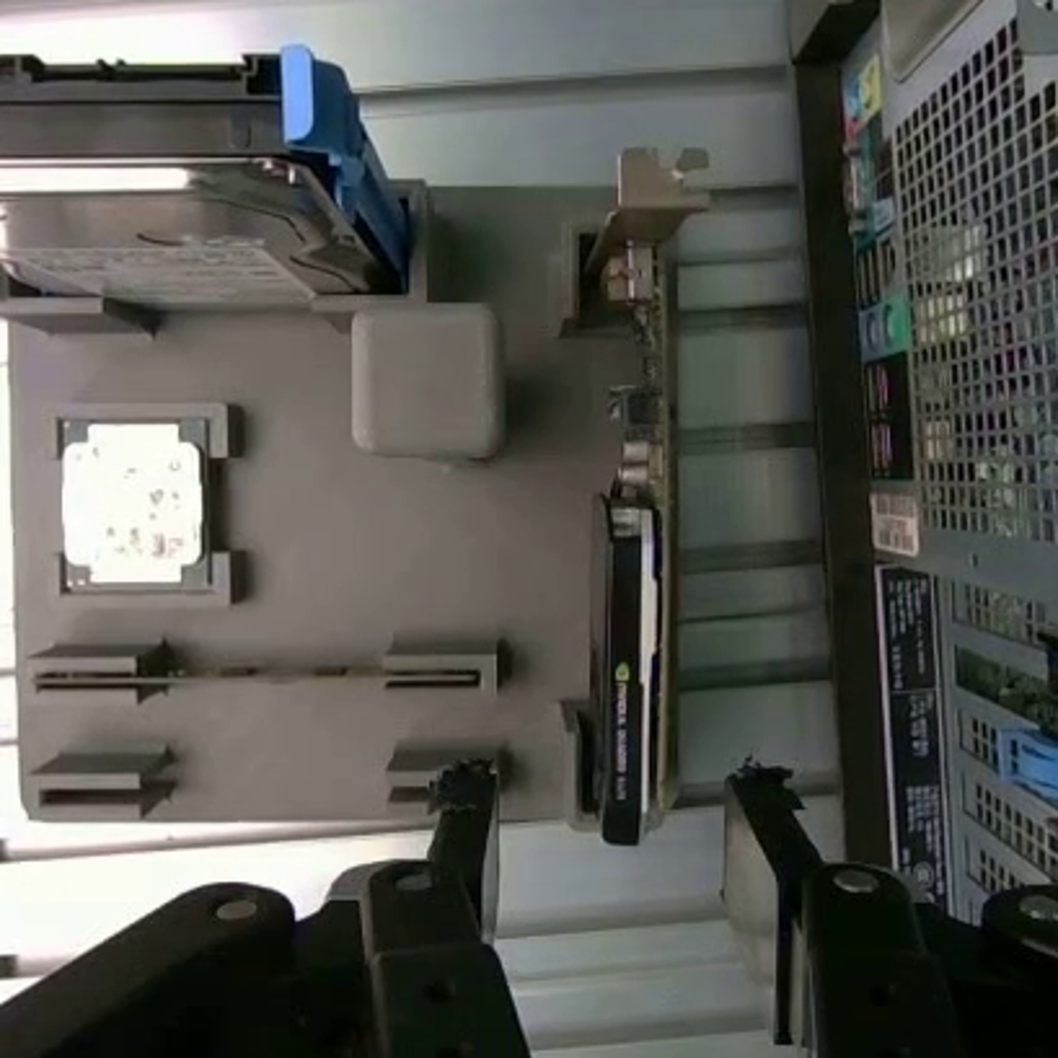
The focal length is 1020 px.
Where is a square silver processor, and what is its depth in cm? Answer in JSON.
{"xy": [130, 477], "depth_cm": 31.7}
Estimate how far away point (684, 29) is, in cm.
33.6
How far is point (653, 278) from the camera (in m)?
0.256
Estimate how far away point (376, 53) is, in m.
0.336
